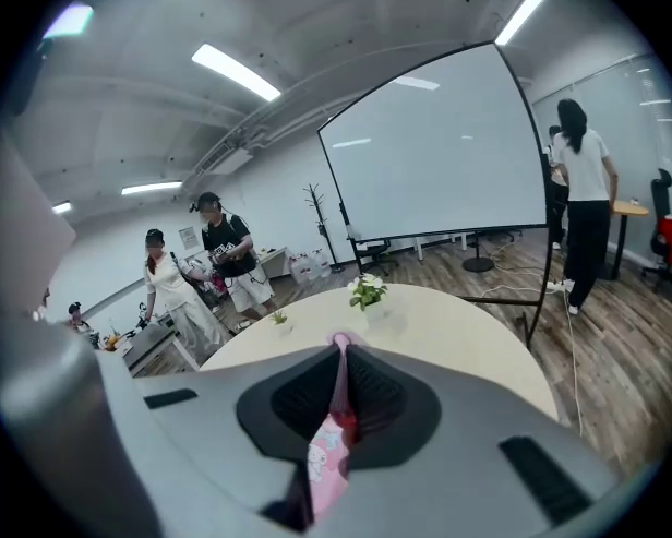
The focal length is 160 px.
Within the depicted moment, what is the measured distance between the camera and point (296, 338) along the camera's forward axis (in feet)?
1.74

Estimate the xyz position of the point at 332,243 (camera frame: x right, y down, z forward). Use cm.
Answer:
(-7.8, -50.5, 325.9)

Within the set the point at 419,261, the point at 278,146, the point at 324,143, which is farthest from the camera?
the point at 278,146

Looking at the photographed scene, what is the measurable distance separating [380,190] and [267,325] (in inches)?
38.08

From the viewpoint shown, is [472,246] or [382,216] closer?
[382,216]

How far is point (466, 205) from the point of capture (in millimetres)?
649

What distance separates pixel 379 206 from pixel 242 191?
377.3cm

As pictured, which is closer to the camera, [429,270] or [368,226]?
[368,226]

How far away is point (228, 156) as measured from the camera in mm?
2488

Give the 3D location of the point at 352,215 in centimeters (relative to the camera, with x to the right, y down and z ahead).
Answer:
(12.2, -39.2, 115.8)

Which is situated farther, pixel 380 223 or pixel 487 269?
pixel 487 269

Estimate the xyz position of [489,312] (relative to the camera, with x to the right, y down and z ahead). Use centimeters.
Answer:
(129.5, 37.1, 103.6)

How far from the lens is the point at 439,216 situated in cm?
77.2

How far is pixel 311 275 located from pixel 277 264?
1.11 meters

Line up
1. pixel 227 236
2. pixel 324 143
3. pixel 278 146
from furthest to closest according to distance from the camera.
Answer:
1. pixel 278 146
2. pixel 227 236
3. pixel 324 143

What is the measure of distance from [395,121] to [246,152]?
10.425ft

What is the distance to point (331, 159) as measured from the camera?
104.3 cm

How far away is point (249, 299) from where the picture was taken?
163.6cm

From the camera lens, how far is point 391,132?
708mm

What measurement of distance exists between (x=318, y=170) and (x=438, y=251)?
261.8 centimetres

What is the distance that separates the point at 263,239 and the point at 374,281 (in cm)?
383.8

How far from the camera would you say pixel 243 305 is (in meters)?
1.61

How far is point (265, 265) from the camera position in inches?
158.09
